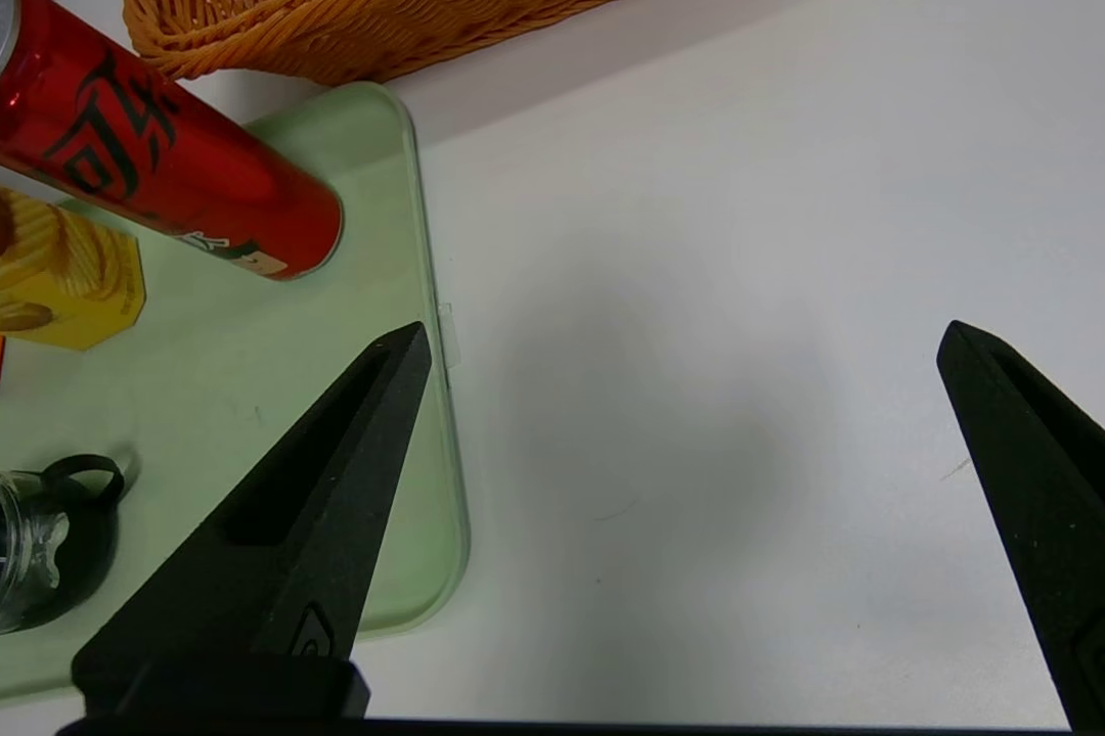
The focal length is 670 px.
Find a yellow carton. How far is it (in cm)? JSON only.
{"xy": [52, 267], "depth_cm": 31.6}
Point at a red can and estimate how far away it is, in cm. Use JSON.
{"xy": [80, 119], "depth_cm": 21.4}
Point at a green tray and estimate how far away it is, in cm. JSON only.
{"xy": [184, 395], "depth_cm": 34.1}
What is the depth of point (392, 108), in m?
0.34
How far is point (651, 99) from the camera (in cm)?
30.9
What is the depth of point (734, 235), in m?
0.28
